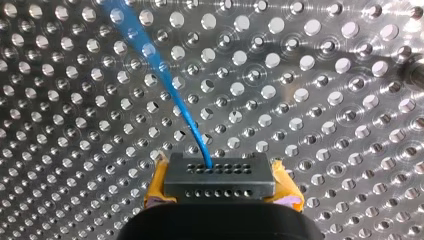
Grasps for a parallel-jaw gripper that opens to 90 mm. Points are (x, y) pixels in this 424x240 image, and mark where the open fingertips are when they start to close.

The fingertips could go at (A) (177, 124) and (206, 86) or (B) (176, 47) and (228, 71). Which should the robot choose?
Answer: A

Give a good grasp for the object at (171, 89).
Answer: [[147, 78], [231, 133]]

